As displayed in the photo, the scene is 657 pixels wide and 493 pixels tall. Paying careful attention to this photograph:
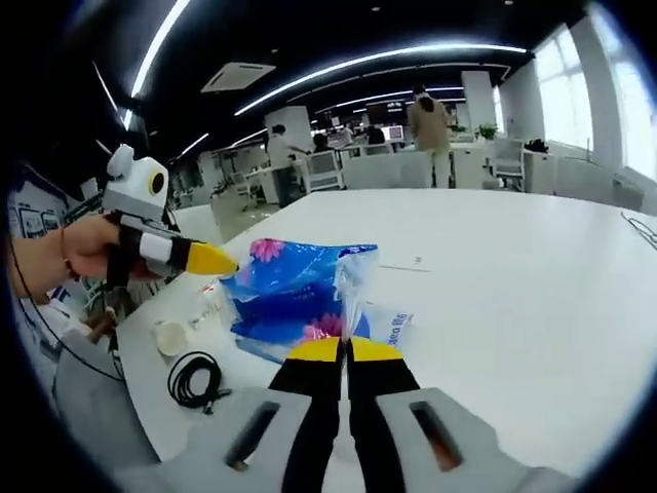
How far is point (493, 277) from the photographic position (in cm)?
34.0

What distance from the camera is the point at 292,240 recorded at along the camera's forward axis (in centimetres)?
67.6

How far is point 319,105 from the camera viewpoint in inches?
195.87

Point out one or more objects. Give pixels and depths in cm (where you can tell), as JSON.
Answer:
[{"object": "blue flowered tissue packet", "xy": [293, 288], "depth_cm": 15.7}, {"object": "small white cup", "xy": [169, 335], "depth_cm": 29.0}, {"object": "white table", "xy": [534, 277]}, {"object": "coiled black cable", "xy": [195, 380]}]

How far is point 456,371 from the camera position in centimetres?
21.2

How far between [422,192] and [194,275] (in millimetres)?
940

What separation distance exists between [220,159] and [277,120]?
1838 mm

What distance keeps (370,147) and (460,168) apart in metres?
1.270

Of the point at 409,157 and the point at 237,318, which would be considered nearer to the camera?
the point at 237,318

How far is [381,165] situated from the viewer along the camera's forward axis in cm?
111.3

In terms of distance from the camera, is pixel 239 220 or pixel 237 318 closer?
pixel 237 318

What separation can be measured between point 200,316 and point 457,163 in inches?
119.96

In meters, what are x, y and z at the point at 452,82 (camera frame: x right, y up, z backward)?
(2.919, 4.106, -3.976)

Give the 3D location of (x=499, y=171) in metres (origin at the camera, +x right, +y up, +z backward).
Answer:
(2.163, 0.935, -2.255)

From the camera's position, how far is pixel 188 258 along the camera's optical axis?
0.153 meters

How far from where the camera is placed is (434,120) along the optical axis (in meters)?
2.085

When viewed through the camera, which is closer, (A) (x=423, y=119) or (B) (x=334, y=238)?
(B) (x=334, y=238)

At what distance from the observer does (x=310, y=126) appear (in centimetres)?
518.9
